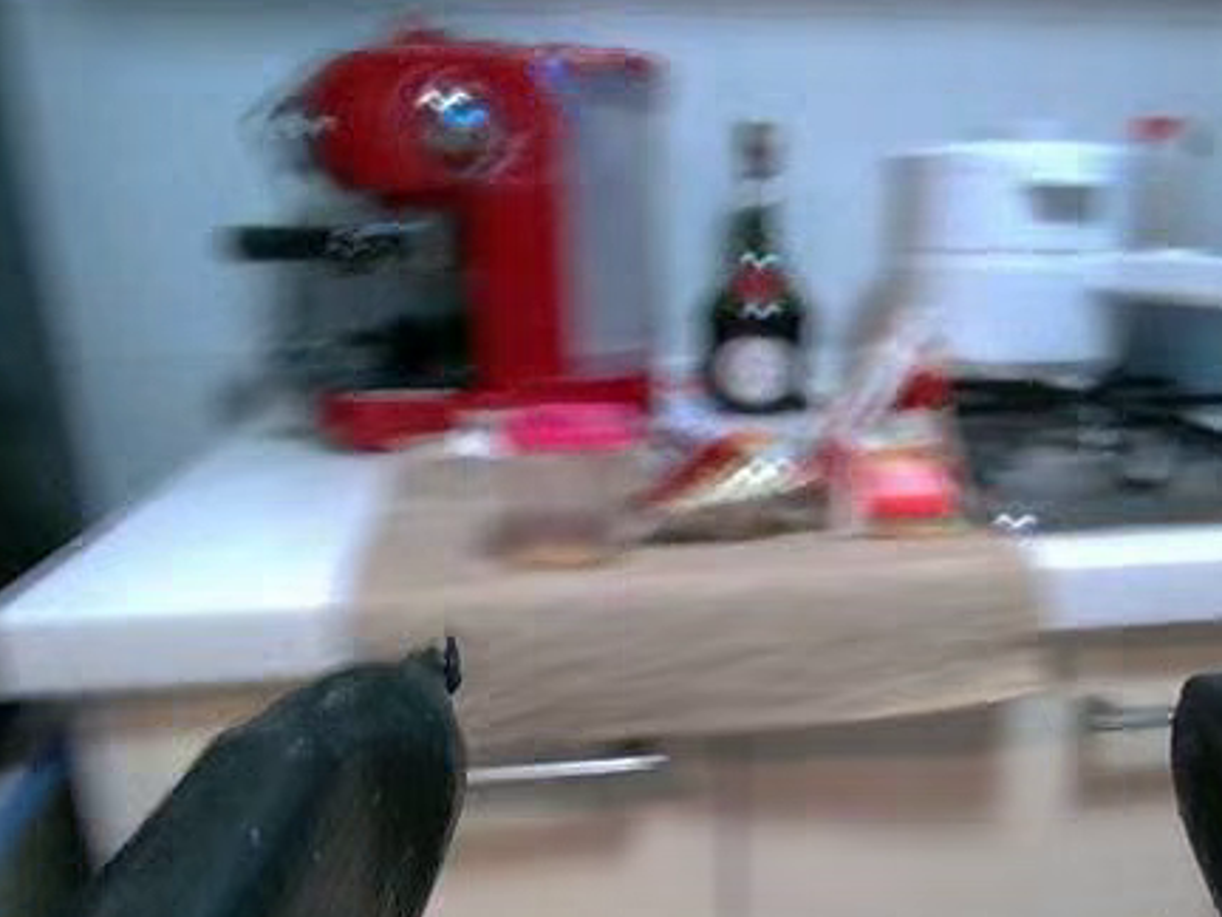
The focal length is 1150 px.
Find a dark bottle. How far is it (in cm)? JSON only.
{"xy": [756, 372], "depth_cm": 97.1}
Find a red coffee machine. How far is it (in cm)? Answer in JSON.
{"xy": [485, 168], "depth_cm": 80.7}
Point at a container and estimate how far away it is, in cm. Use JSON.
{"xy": [561, 462], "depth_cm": 54.8}
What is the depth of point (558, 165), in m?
0.816
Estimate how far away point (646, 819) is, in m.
0.600
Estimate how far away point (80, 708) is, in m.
0.529
